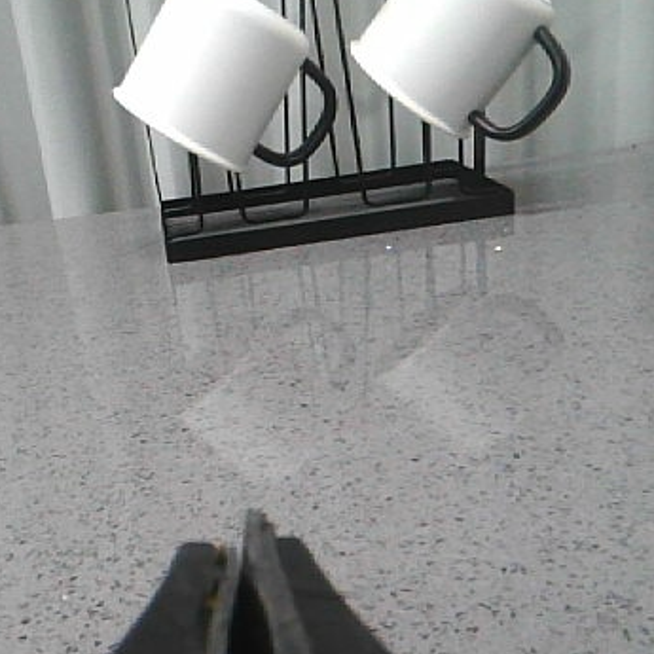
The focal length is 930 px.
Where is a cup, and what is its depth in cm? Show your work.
Location: (218, 59)
Edge pixels: (193, 153), (278, 13)
Size in pixels = sqrt((278 - 193)^2 + (153 - 13)^2) = 164 px
Actual size: about 8.8 cm
Depth = focal length * actual size / size in pixels = 930 * 8.8 / 164 = 49.9 cm
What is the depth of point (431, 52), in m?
0.532
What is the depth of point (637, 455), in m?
0.309
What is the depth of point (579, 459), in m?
0.312
